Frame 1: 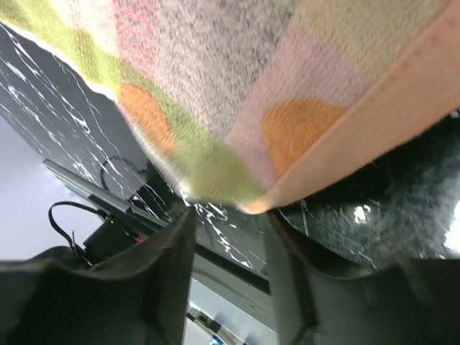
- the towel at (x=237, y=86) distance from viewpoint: 10 cm
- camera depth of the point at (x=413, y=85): 6 cm
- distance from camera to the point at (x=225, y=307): 48 cm
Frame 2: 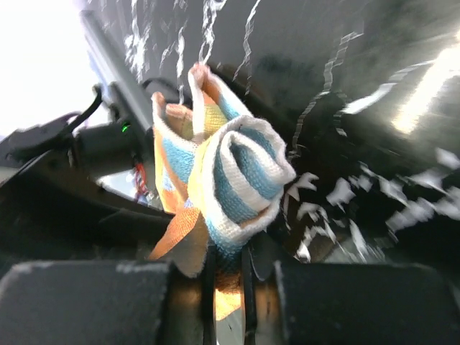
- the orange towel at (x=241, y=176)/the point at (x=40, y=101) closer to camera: the orange towel at (x=241, y=176)
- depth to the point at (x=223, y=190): 11 cm
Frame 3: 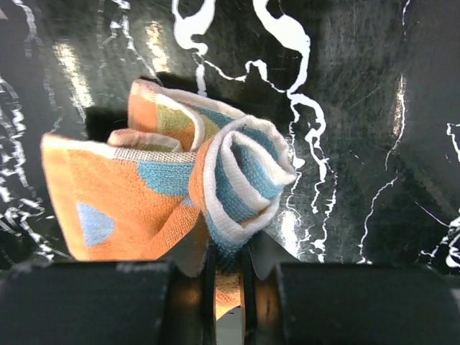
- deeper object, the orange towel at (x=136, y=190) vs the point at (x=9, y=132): the point at (x=9, y=132)
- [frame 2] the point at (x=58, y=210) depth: 16 cm
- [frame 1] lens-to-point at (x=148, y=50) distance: 11 cm
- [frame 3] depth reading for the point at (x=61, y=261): 24 cm
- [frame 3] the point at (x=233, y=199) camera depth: 11 cm
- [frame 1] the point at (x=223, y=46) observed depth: 9 cm
